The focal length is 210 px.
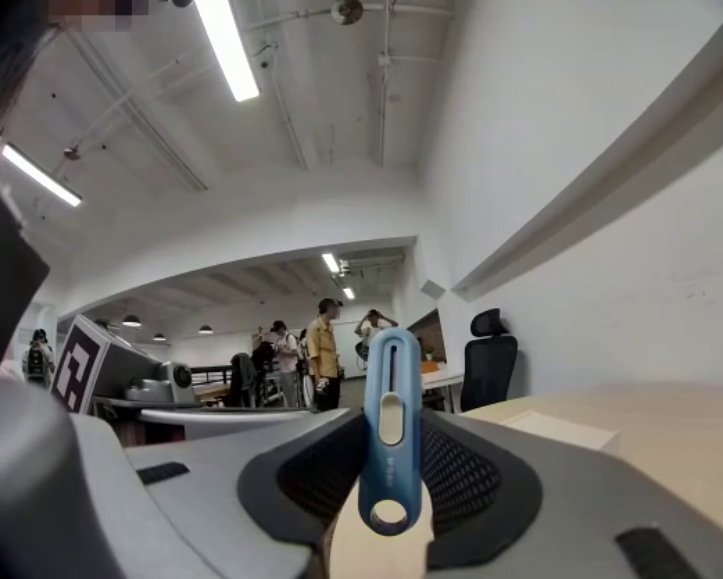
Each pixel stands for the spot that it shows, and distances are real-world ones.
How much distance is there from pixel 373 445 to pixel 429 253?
6.840 feet

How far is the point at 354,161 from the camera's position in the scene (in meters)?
2.438

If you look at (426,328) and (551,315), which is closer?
(551,315)

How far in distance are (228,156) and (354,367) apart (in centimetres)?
521.7

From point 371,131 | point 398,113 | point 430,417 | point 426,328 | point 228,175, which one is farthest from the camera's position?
point 426,328

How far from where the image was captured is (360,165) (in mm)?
2416

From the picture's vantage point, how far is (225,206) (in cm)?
238.4

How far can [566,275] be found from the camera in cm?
67.3

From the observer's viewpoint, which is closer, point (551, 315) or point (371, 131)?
point (551, 315)

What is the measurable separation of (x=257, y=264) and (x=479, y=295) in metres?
2.386

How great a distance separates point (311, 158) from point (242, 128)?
2.843 ft

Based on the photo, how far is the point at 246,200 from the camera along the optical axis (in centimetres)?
237.4

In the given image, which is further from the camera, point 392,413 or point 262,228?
point 262,228

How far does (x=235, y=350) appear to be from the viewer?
5276 mm

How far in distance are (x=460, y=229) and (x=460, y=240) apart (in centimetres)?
8.9

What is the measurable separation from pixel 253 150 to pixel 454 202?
2.406 metres

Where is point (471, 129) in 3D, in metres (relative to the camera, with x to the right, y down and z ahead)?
(0.652, -1.028, 1.022)

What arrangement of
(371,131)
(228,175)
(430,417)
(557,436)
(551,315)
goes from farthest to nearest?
(228,175)
(371,131)
(551,315)
(557,436)
(430,417)

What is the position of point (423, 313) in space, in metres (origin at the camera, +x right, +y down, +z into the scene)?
(1.014, 0.385, 3.262)

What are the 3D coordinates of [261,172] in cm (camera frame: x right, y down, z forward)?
(-133.4, -151.5, 246.7)

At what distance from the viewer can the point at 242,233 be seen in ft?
7.397

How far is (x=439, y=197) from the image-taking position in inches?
70.30

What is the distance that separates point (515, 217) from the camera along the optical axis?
0.812 m
